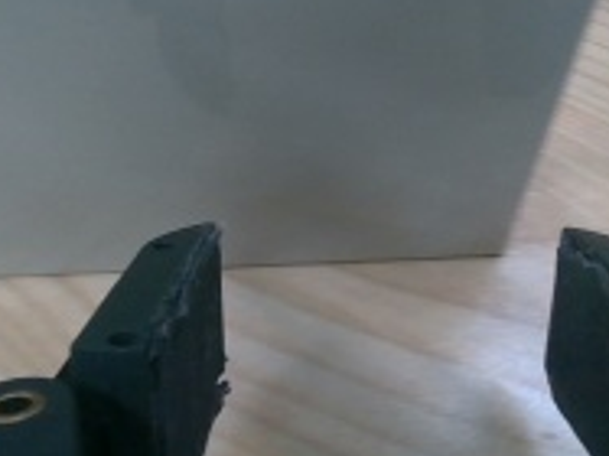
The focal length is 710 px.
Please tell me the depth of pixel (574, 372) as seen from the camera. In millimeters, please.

92 millimeters

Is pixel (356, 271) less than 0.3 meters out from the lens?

yep

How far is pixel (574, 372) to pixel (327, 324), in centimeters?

4.9 centimeters

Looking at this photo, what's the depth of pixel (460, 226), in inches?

5.0 inches

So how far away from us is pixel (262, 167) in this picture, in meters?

0.104 meters

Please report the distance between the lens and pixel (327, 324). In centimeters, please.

12.9 centimeters

